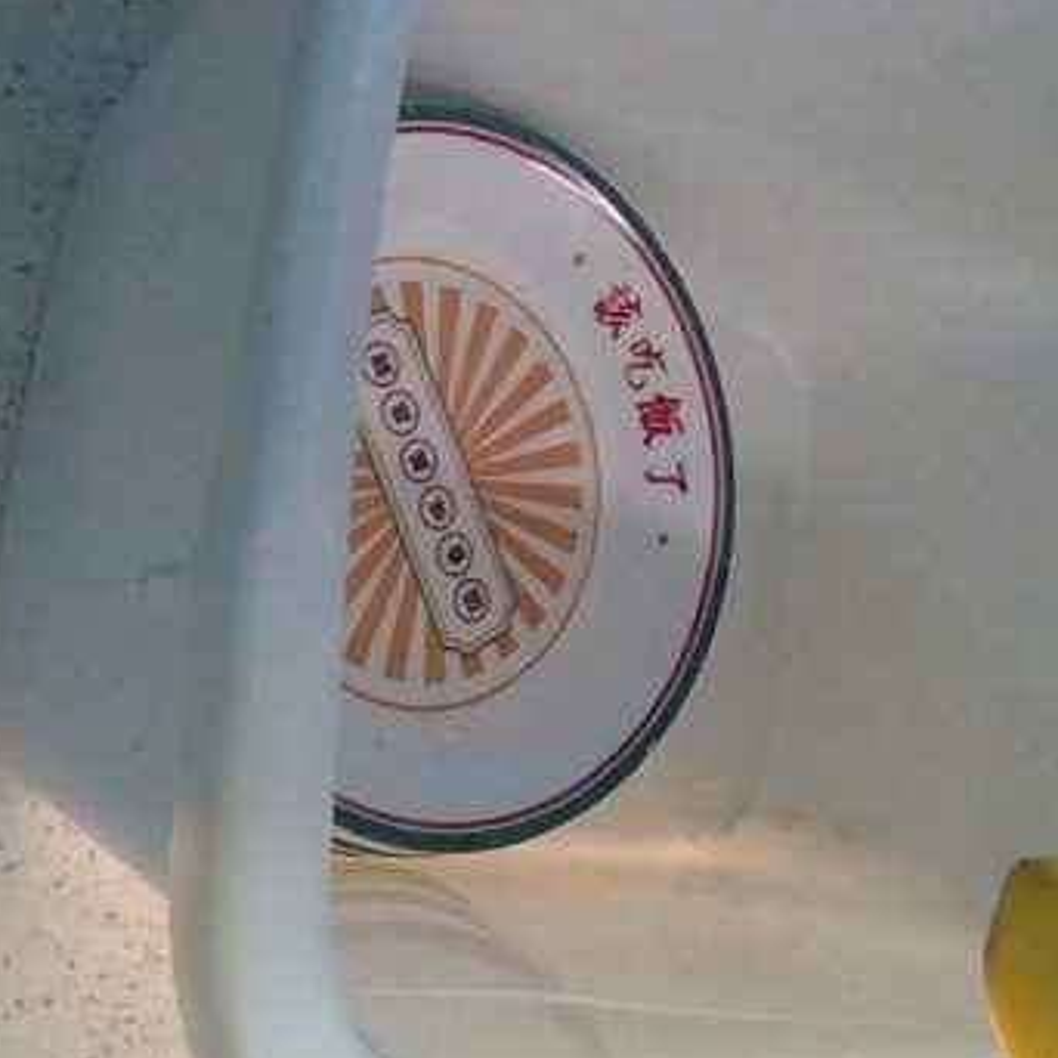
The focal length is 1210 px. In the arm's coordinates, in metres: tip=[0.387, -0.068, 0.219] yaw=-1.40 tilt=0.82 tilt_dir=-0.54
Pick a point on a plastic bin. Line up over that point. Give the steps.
Plastic bin: at (1006, 218)
Where the gripper would land: (218, 857)
Gap right in the picture ≈ 0.274 m
Gap up in the picture ≈ 0.133 m
Picture right, in the arm's axes = (cos(yaw), sin(yaw)) = (cos(-1.40), sin(-1.40)) = (0.170, -0.985)
Picture up, in the arm's axes = (-sin(yaw), cos(yaw)) = (0.985, 0.170)
Move = gap right × picture right + gap up × picture up = 0.274 × (0.170, -0.985) + 0.133 × (0.985, 0.170) = (0.178, -0.247) m
New position = tip + move = (0.387, -0.068) + (0.178, -0.247) = (0.565, -0.315) m
Distance to move = √(0.178² + (-0.247)²) = 0.304 m
Lined up before the move (within 0.02 m)? 0.304 ≥ 0.02, so no
